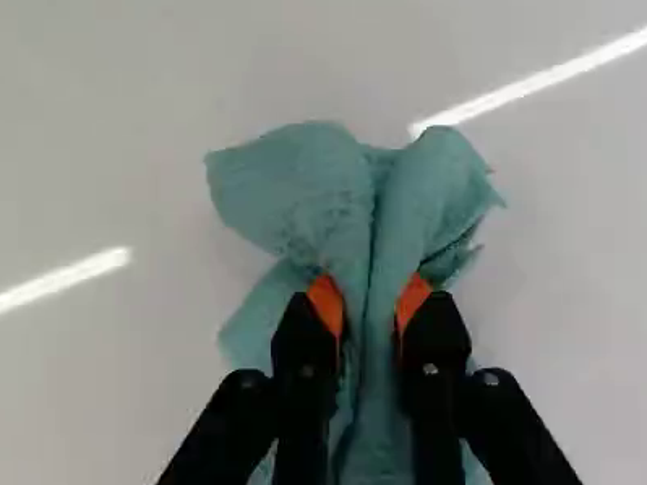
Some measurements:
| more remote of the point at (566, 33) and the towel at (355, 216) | point at (566, 33) |
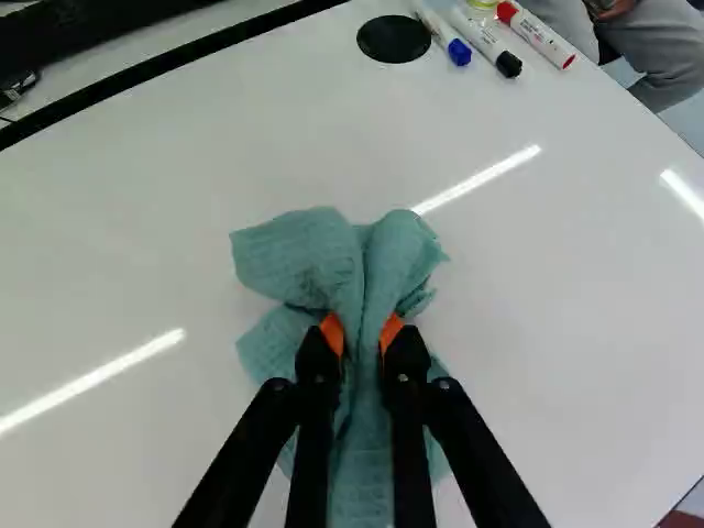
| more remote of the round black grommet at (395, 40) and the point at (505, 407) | round black grommet at (395, 40) |
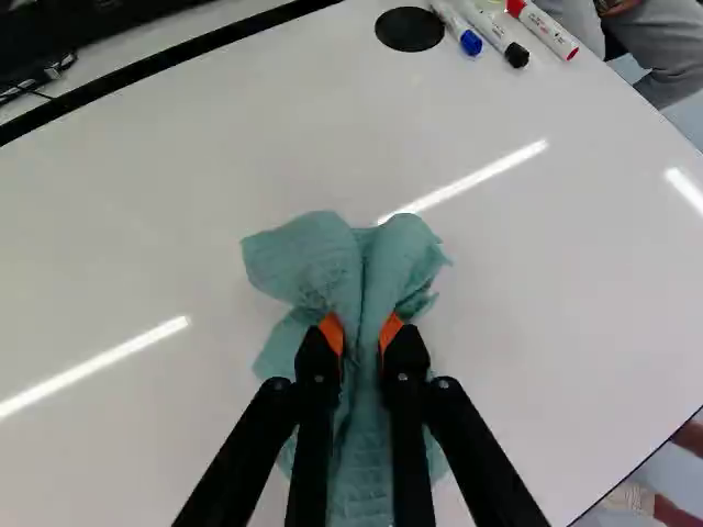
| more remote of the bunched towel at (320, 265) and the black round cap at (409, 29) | black round cap |
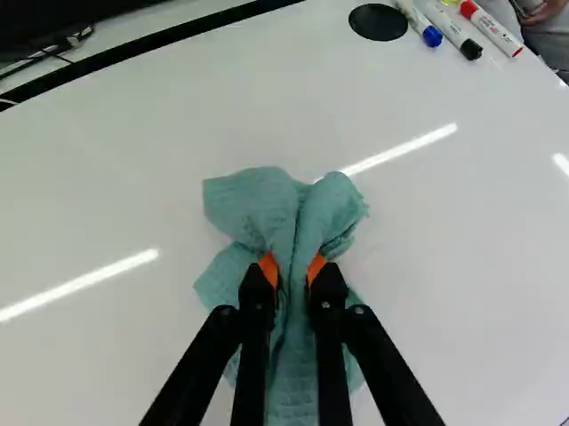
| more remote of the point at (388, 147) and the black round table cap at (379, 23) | black round table cap at (379, 23) |
